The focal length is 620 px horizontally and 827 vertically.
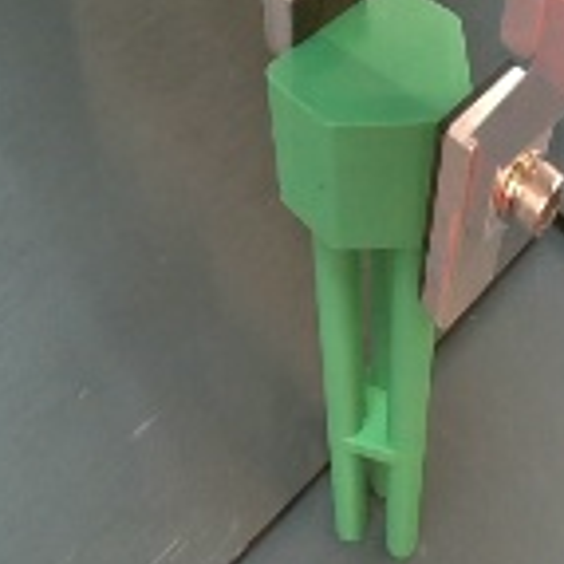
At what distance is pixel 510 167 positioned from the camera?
0.12m

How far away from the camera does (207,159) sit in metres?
0.23

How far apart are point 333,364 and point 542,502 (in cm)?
10.4

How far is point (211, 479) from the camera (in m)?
0.22

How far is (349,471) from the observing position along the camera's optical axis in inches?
8.65

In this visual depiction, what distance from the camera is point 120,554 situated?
0.21m

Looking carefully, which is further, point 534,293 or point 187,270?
point 534,293

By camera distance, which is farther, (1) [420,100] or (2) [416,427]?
(2) [416,427]

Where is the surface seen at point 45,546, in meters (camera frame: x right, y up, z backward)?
(-0.075, -0.063, -0.200)

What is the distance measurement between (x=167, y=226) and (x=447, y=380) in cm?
12.9

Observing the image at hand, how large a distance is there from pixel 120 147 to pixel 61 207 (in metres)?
0.02

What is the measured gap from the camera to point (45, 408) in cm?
20.1

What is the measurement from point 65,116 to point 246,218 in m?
0.07

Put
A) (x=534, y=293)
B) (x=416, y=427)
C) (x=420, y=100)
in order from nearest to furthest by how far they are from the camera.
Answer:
(x=420, y=100) → (x=416, y=427) → (x=534, y=293)

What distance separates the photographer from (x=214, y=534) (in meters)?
0.22

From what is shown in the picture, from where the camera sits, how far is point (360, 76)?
13.6 centimetres

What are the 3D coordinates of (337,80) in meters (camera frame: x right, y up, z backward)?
(0.012, 0.032, -0.135)

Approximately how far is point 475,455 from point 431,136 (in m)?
0.15

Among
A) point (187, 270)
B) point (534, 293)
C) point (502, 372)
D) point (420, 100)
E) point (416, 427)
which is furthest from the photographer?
point (534, 293)

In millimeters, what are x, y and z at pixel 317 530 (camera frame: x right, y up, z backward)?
(14, -72, -236)

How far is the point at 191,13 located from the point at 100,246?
0.227 feet

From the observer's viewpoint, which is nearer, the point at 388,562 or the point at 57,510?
the point at 57,510

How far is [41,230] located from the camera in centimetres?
20.3
